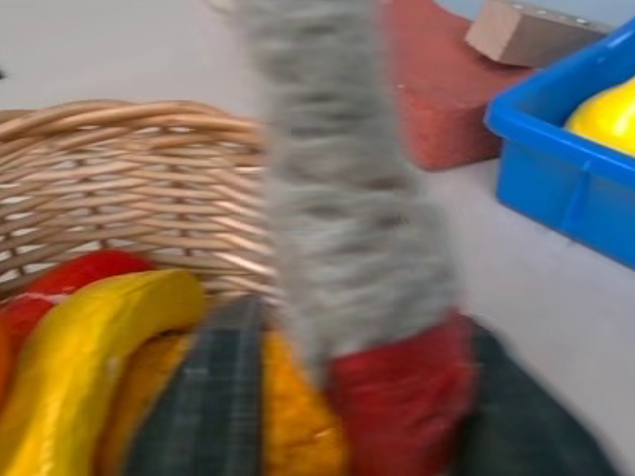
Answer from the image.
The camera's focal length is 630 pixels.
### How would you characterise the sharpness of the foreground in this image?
Blurred and out of focus

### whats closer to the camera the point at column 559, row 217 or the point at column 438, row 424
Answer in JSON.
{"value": "point at column 438, row 424"}

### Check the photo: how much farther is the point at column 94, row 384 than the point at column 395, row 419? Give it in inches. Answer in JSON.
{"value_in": 3.3}

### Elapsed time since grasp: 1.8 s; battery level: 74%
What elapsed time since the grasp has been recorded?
The recorded elapsed time since the grasp is 1.8 s.

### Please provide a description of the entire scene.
A wicker basket on the left holds yellow, red and orange items, one of which resembles a banana, while a long grey object with a red end is in front of the camera between dark gripper fingers. A blue plastic container with a yellow item inside stands at the right on a pale surface. Near the top are a reddish block-like object and a brownish block.

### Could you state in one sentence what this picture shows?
The picture shows a close view of a grey and red object at a gripper, with a wicker basket of colourful items and a blue container nearby.

